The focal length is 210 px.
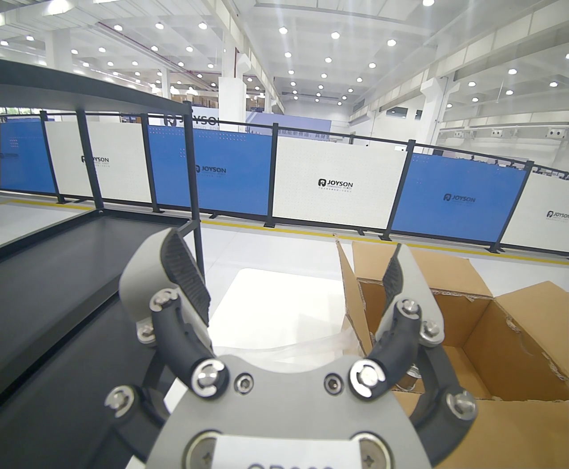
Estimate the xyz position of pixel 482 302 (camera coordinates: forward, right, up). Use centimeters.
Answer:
(43.0, 41.1, -14.4)

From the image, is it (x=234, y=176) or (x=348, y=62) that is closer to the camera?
(x=234, y=176)

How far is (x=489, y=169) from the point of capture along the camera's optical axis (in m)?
2.254

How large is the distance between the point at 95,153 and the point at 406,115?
662.4 centimetres

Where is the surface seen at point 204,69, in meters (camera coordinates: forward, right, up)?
(4.407, -1.856, 3.589)

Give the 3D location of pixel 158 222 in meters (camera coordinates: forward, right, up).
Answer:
(0.690, -0.438, 0.042)

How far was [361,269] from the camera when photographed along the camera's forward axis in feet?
1.534

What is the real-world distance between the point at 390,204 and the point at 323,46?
4137mm

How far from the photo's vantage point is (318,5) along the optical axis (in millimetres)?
3270

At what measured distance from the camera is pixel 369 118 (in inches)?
233.98

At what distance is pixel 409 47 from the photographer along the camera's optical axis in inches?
158.57

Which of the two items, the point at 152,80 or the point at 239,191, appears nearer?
the point at 239,191

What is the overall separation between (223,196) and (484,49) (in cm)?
504.5

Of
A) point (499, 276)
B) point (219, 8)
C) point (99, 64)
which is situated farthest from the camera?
point (99, 64)

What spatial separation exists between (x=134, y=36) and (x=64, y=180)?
3477mm

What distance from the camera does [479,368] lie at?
421mm

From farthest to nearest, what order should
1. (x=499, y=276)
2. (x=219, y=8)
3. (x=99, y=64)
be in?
(x=99, y=64) → (x=219, y=8) → (x=499, y=276)

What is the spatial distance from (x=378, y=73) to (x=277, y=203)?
500.0 cm

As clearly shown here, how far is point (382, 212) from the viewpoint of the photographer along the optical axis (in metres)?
2.567

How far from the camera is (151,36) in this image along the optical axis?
12.489 ft

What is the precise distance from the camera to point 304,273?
182.0cm

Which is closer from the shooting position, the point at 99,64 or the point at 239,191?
the point at 239,191

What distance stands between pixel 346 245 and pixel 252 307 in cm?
194.8
